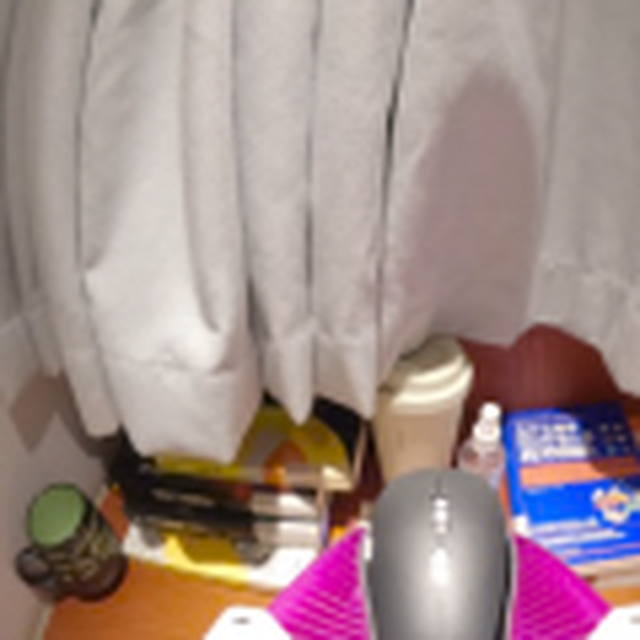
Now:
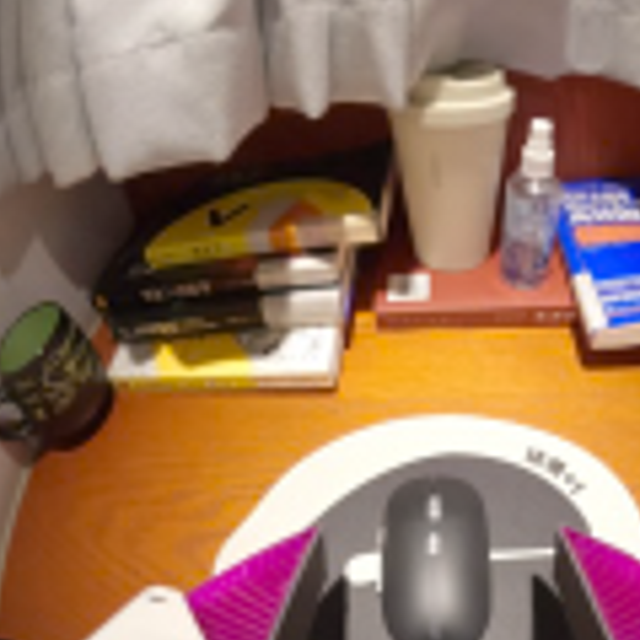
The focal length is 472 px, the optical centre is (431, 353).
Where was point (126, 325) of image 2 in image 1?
[137, 511]
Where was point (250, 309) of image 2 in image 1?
[245, 528]
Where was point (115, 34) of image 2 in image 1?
[131, 339]
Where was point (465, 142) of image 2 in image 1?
[425, 424]
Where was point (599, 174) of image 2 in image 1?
[553, 403]
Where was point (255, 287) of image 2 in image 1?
[250, 513]
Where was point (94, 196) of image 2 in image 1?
hidden
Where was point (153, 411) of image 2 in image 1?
[162, 589]
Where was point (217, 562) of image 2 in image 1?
out of view
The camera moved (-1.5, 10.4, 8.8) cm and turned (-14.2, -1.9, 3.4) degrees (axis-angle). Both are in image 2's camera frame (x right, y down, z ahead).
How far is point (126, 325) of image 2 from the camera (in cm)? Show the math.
In image 1: (137, 511)
Lens distortion: too large to triangulate
Depth by eye ≈ 34.8 cm
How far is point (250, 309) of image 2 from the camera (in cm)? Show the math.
In image 1: (245, 528)
Lens distortion: too large to triangulate
Depth by eye ≈ 34.1 cm
